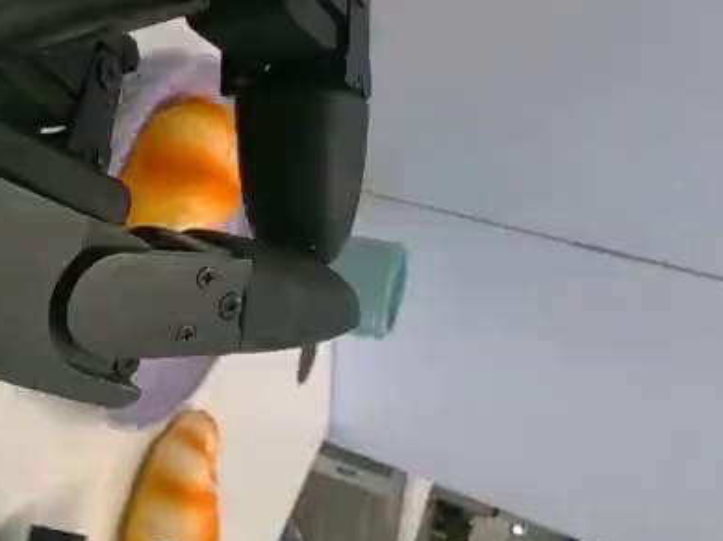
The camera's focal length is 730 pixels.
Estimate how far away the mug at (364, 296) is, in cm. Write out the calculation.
True size: about 7.9 cm
Edge pixels: (358, 336), (375, 240)
Apparent size = sqrt((375 - 358)^2 + (336 - 240)^2) = 97 px
Distance = focal length * true size / apparent size = 730 * 7.9 / 97 = 59.5 cm
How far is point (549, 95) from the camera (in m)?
0.558
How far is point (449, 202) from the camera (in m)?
0.650
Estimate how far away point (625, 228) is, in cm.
57.1
